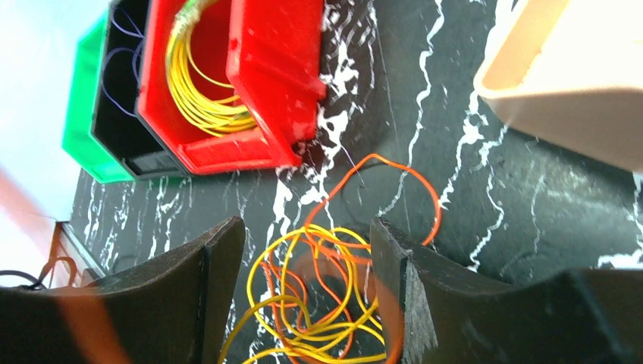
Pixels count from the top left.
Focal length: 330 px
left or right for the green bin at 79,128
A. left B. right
A
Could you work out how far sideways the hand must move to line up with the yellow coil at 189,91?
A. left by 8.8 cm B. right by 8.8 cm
A
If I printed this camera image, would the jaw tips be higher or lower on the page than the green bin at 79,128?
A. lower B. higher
A
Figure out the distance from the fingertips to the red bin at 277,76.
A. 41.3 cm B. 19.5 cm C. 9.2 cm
C
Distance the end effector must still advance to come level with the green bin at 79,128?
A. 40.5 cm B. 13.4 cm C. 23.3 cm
C
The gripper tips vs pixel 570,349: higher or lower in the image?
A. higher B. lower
A
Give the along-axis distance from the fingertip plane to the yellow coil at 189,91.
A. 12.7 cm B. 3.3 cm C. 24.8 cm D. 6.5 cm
A
